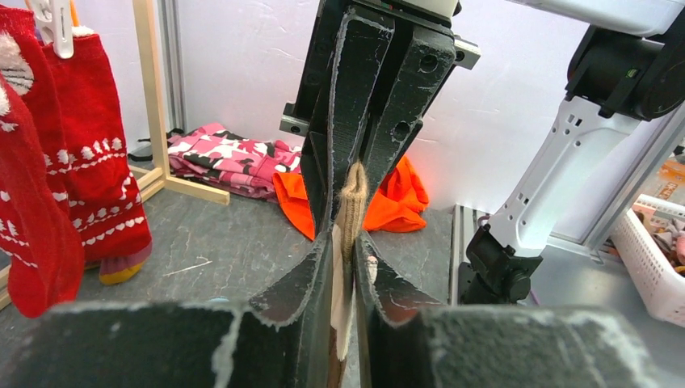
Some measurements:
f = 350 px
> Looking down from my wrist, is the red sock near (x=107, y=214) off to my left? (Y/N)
Y.
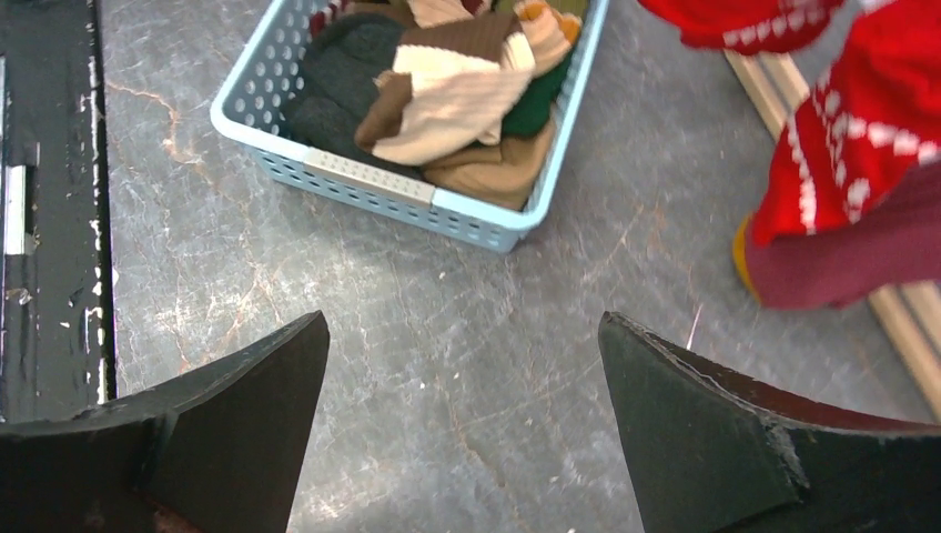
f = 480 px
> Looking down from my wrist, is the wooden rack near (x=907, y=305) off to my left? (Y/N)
N.
